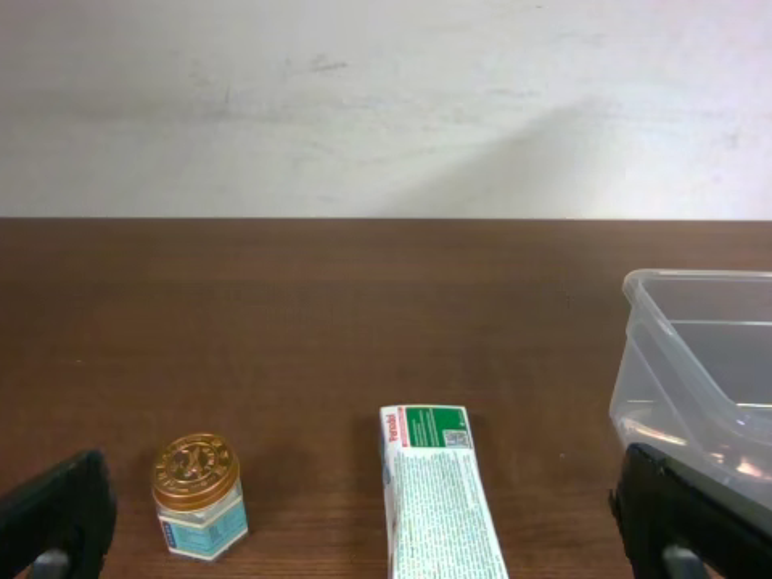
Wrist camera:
I can touch the jar with my fingertips by moving 77 millimeters left, 115 millimeters down and 102 millimeters forward.
To be level with the container @ (748, 386), the gripper must still advance 211 millimeters.
